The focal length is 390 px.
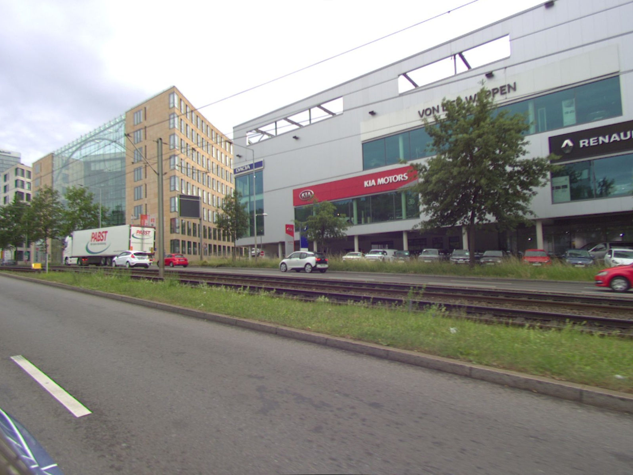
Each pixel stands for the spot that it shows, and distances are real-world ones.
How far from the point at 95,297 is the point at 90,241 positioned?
1458 inches

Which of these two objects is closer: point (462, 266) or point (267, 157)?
point (462, 266)

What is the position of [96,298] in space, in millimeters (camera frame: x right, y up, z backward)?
(-6505, -1745, -11943)

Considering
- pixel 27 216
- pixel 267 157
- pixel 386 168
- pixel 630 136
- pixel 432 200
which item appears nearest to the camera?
pixel 432 200

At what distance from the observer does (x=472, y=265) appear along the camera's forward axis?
24.4 metres

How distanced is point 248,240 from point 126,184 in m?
35.8

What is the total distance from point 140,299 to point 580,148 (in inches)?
1235

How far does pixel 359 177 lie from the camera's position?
41.8 metres

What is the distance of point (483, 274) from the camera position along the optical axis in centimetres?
2335

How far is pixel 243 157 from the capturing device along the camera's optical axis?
5531 cm

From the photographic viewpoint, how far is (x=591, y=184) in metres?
28.3

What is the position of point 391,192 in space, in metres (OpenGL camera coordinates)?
(7.51, 4.35, -39.40)

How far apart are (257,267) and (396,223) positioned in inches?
555

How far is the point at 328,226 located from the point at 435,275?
1037 centimetres

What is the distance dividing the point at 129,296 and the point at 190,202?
1292 inches

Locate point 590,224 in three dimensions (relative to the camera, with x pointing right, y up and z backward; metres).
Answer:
(30.75, 1.40, -43.21)

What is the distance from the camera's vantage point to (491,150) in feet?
68.9

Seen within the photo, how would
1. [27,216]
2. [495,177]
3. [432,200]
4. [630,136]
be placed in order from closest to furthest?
[495,177], [432,200], [630,136], [27,216]

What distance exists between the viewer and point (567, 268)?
2080cm

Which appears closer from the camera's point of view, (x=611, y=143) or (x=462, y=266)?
(x=462, y=266)

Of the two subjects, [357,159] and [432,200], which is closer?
[432,200]

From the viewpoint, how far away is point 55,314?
9.27 meters

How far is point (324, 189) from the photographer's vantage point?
4507 centimetres
